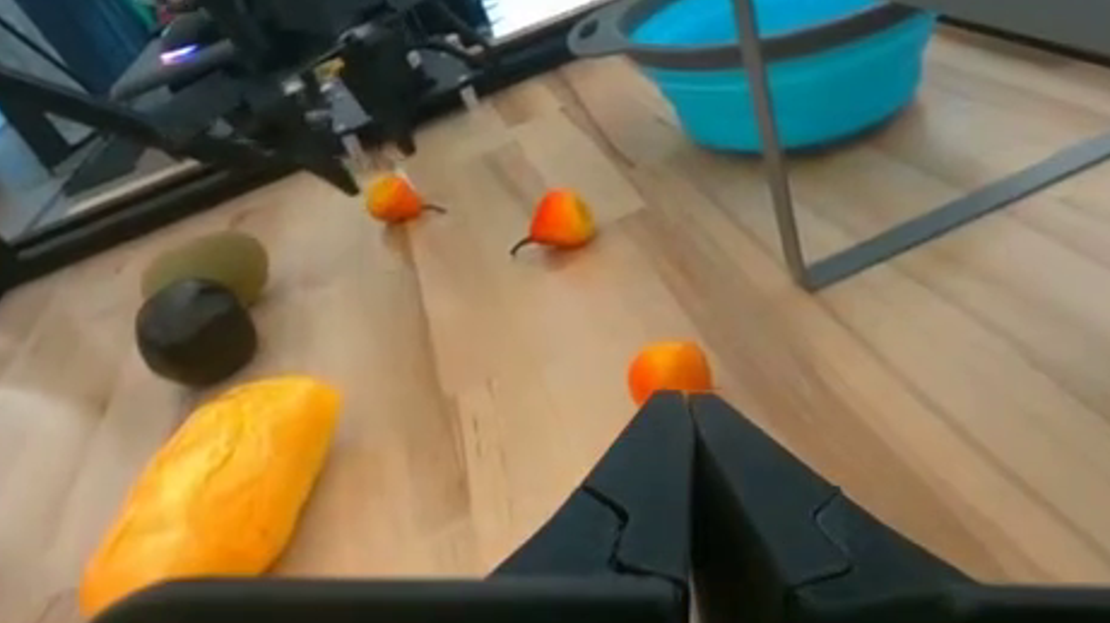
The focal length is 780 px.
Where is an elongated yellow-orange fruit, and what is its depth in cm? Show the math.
Pixel: (225, 484)
Edge pixels: (147, 465), (285, 545)
Size in pixels = √((285 - 147)² + (545 - 465)²) = 160 px
Real size ≈ 5.5 cm
Depth = focal length × real size / size in pixels = 780 × 5.5 / 160 = 26.8 cm
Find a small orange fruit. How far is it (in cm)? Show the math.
Pixel: (668, 369)
Edge pixels: (629, 378), (707, 361)
Size in pixels = √((707 - 629)² + (378 - 361)²) = 80 px
Real size ≈ 2.9 cm
Depth = focal length × real size / size in pixels = 780 × 2.9 / 80 = 28.3 cm
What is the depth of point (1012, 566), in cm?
21.4
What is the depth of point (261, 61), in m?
0.442
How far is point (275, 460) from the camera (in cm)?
28.9
